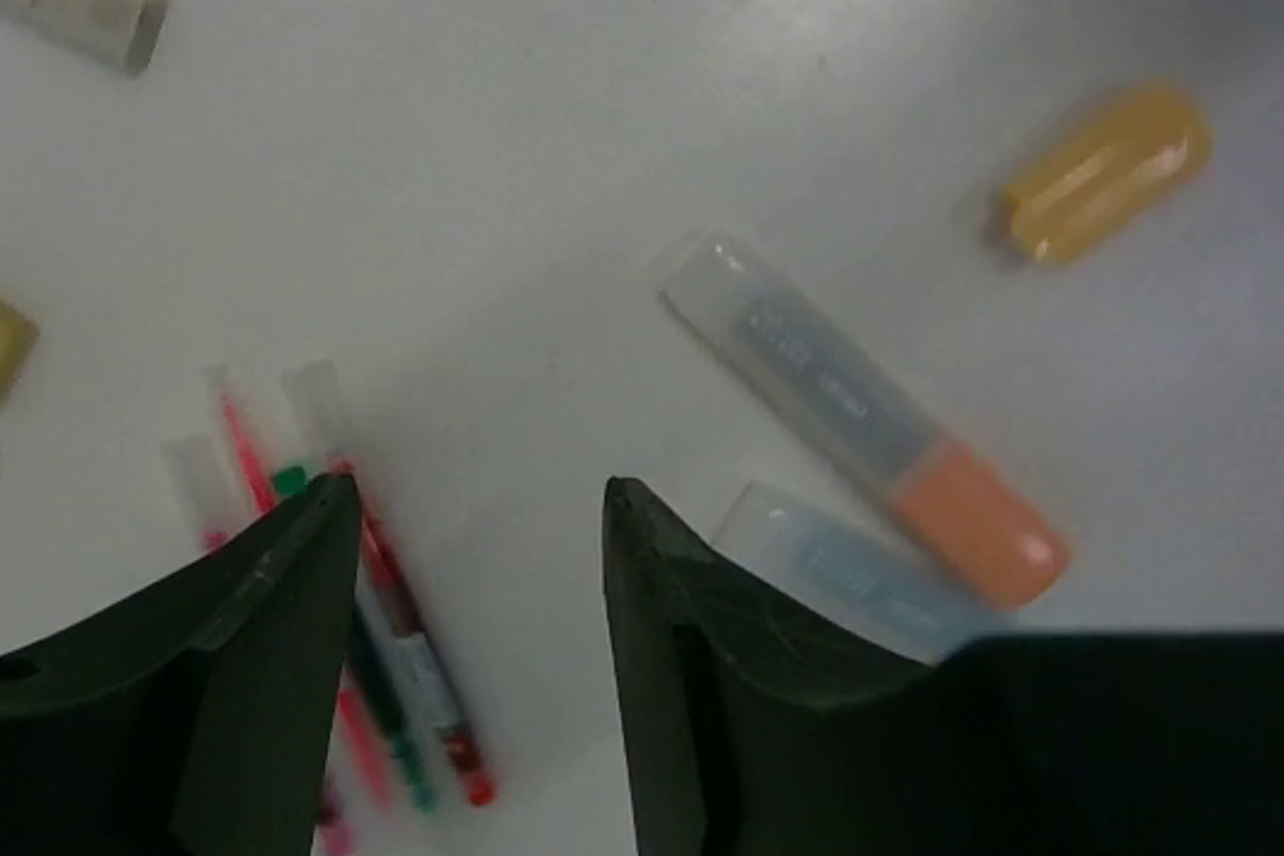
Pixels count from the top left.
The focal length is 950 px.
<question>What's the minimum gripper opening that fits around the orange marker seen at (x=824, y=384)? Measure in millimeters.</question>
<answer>about 23 millimeters</answer>
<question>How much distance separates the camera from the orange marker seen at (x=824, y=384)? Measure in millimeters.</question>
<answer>about 232 millimeters</answer>
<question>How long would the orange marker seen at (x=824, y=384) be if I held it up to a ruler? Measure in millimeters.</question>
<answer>about 117 millimeters</answer>
